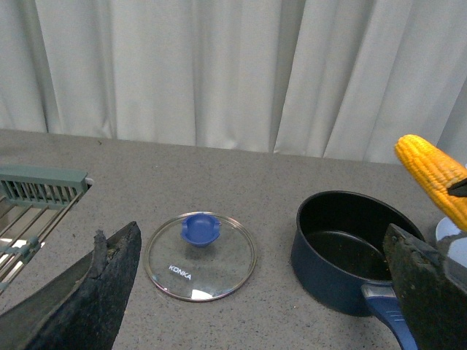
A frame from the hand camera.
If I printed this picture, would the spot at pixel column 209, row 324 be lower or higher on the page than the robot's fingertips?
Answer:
Lower
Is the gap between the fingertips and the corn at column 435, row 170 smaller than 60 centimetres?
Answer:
Yep
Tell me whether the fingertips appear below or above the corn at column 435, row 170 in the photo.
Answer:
Below
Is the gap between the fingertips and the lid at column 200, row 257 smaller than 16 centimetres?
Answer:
Nope
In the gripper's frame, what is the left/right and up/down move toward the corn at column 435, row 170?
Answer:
Right by 19.0 centimetres / down by 6.9 centimetres
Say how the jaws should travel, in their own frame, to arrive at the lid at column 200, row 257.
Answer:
Left by 6.0 centimetres / down by 25.7 centimetres / forward by 24.7 centimetres
